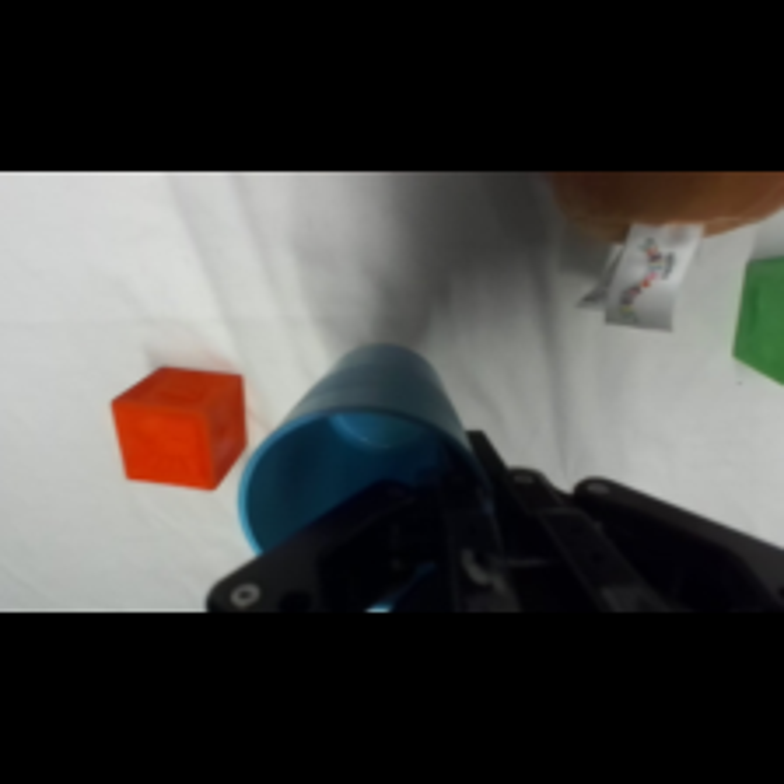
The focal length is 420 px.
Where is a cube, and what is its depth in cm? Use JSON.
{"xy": [180, 425], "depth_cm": 24.1}
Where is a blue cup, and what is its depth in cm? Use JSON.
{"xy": [358, 453], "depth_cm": 19.6}
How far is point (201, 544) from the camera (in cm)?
34.6
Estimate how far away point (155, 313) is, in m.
0.265
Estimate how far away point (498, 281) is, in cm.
23.9
